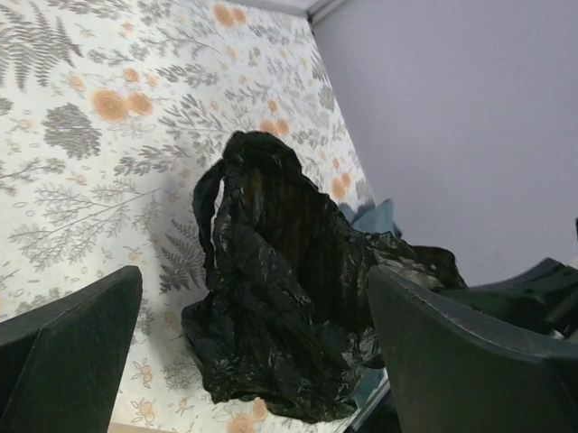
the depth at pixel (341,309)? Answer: Approx. 13.7 in.
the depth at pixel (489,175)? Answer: Approx. 29.8 in.
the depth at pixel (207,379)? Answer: Approx. 13.9 in.
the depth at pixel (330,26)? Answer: Approx. 34.0 in.
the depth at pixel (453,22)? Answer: Approx. 28.6 in.
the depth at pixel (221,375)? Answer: Approx. 13.5 in.
